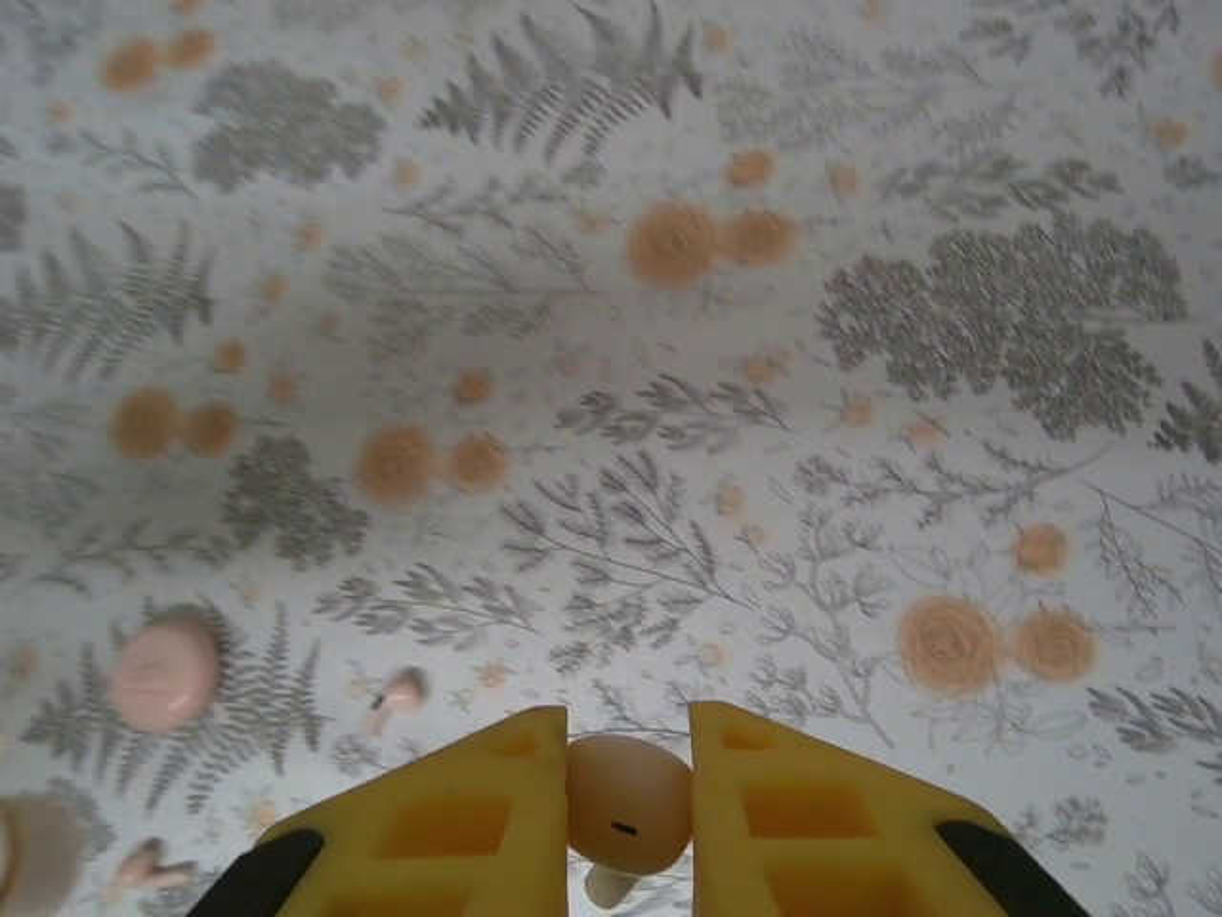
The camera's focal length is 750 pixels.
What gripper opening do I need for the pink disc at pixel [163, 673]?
roughly 0.048 m
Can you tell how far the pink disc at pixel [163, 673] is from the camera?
roughly 0.334 m
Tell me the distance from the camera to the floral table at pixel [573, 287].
roughly 0.370 m
